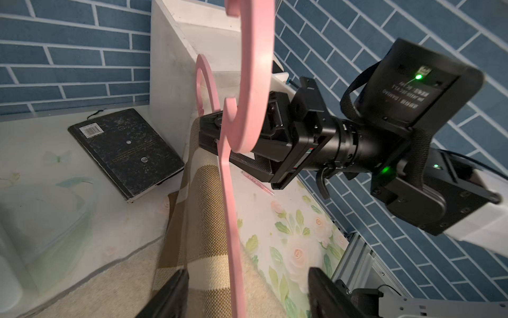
The side offset from the fingertips to the black book works out to 28.7 centimeters left.
Measured along the approach axis, the fingertips are short of the black book by 33.1 centimeters.
